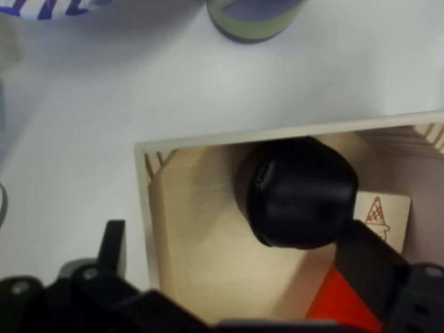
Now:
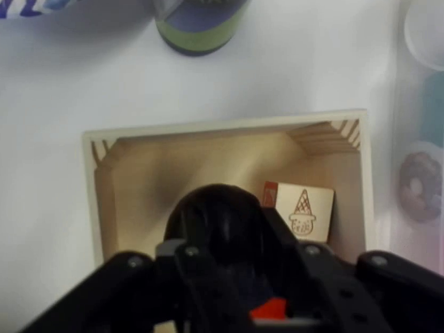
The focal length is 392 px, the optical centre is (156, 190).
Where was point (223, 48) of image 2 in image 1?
[281, 34]
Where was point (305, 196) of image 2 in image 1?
[377, 204]
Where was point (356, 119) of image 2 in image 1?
out of view
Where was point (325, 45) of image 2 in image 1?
[399, 28]
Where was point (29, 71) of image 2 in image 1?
[75, 73]
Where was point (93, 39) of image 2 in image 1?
[140, 35]
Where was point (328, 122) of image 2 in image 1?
[411, 126]
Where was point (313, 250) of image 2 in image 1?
on the gripper
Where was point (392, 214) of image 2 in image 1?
out of view
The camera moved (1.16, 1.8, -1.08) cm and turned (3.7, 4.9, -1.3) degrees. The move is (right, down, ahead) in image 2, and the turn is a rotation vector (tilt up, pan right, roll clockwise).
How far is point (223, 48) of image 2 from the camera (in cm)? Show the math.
Match in image 1: (281, 34)
Lens distortion: small
With the camera's turn undone = (281, 34) rotated by (-3.7, -4.9, 1.3) degrees = (246, 68)
Shift in x = 246 − 223 = 23 px
Pixels from centre = 246 − 156 = 90 px
Depth = (focal length × move right − pixels from centre × move ahead) ÷ shift = (392 × 1.16 − 90 × (-1.08)) ÷ 23 = (454.72 − (-97.2)) ÷ 23 = 551.92 ÷ 23 = 24.0 cm
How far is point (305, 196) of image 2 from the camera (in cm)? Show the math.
Match in image 1: (377, 204)
Lens distortion: small
With the camera's turn undone = (377, 204) rotated by (-3.7, -4.9, 1.3) degrees = (335, 233)
Shift in y = 233 − 196 = 37 px
Pixels from centre = 233 − 190 = 43 px
Depth = (focal length × move down − pixels from centre × move ahead) ÷ shift = (392 × 1.8 − 43 × (-1.08)) ÷ 37 = (705.6 − (-46.44)) ÷ 37 = 752.04 ÷ 37 = 20.3 cm
